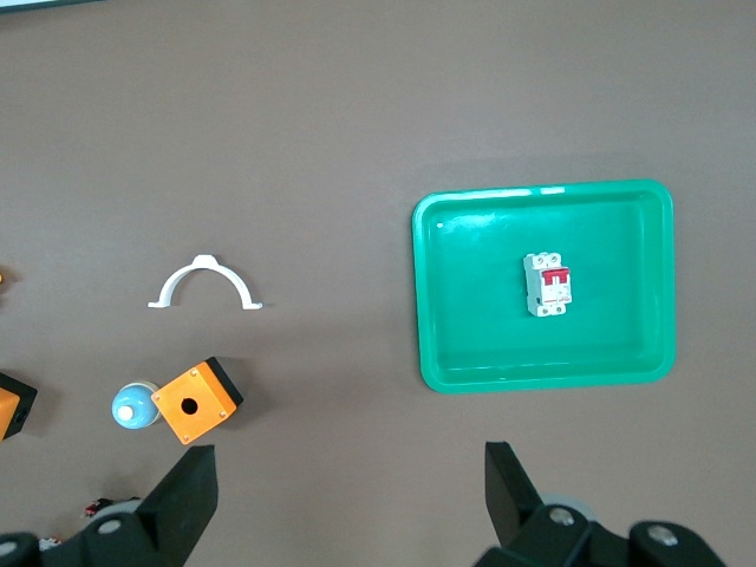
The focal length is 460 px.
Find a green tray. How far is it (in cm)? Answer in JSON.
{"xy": [610, 229], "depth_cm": 60.5}
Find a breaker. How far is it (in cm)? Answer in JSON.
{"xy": [547, 278], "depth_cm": 54.5}
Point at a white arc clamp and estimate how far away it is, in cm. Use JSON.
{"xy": [206, 260], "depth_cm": 61.0}
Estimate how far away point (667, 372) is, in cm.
61.7
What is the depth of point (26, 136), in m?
0.616
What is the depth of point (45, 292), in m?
0.634
